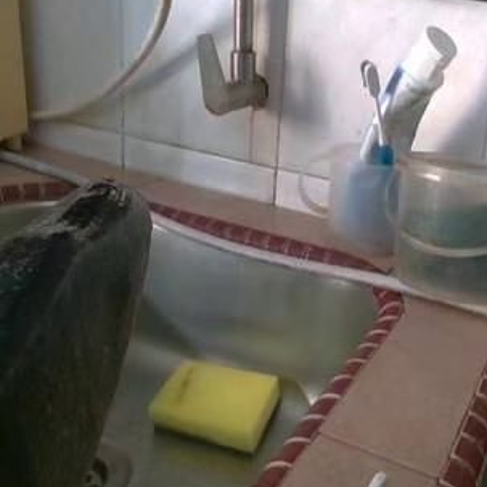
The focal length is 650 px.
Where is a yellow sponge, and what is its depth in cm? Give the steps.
Pixel: (217, 404)
Edges: (163, 386), (269, 417)
Span in the image = √((269 − 163)² + (417 − 386)²) = 110 px
True span ≈ 9.5 cm
Distance from the camera = focal length × true span ÷ span in the image = 650 × 9.5 ÷ 110 = 56.1 cm
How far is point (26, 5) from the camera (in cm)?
70.1
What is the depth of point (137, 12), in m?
0.642
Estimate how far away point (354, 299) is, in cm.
49.1
